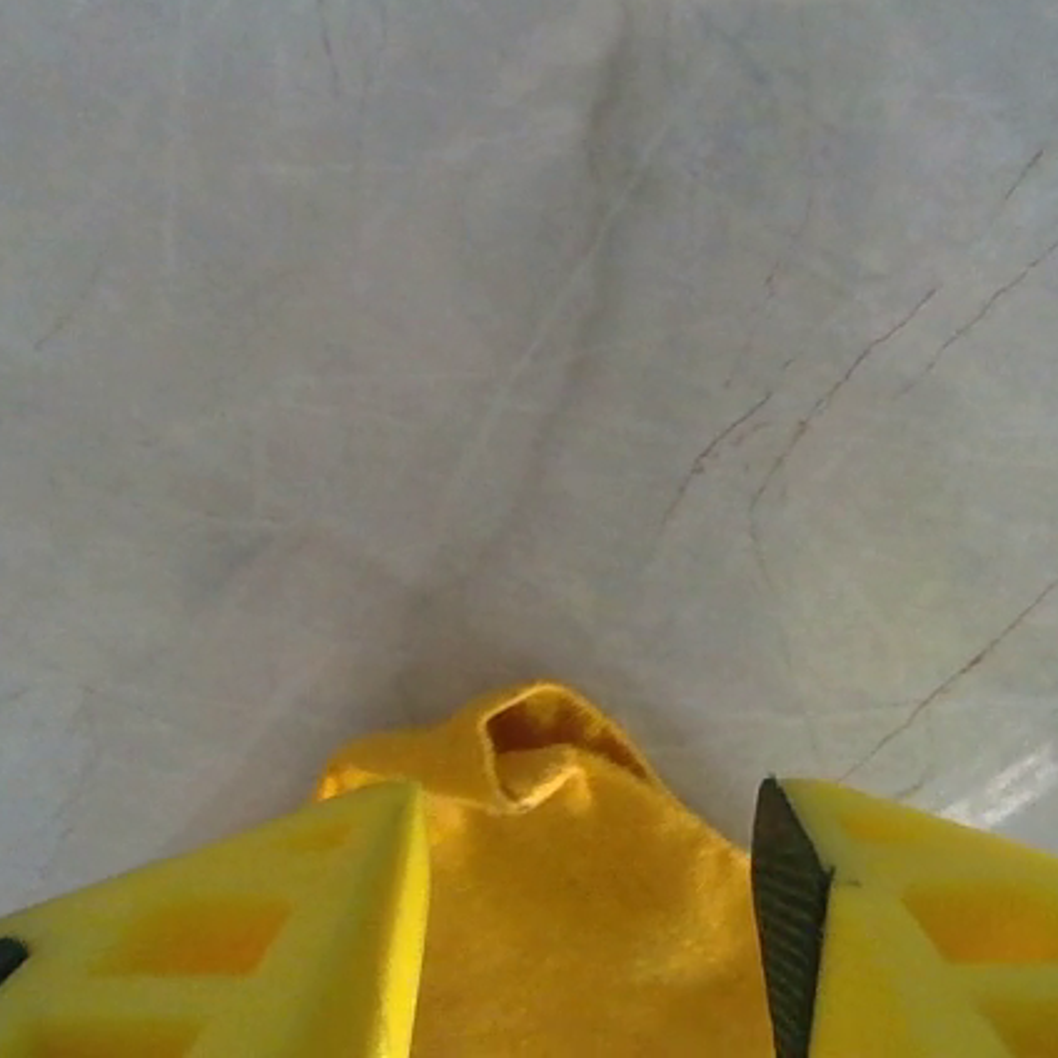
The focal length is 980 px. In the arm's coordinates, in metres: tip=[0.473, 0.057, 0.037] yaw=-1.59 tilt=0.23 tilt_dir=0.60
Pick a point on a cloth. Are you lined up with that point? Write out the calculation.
Cloth: pixel (590, 931)
Spot straight below the gripper: (611, 728)
Offset right in the image ≈ -0.003 m
Offset up in the image ≈ -0.028 m
Image right, in the arm's axes = (cos(yaw), sin(yaw)) = (cos(-1.59), sin(-1.59)) = (-0.019, -1.000)
Image up, in the arm's axes = (-sin(yaw), cos(yaw)) = (1.000, -0.019)
Move = offset right * image right + offset up * image up = -0.003 * (-0.019, -1.000) + (-0.028) * (1.000, -0.019) = (-0.028, 0.004) m
Target = tip + move = (0.473, 0.057) + (-0.028, 0.004) = (0.445, 0.061) m
Length of the move = sqrt((-0.028)^2 + 0.004^2) = 0.028 m
Lined up (within 0.02 m)? 0.028 >= 0.02, so no
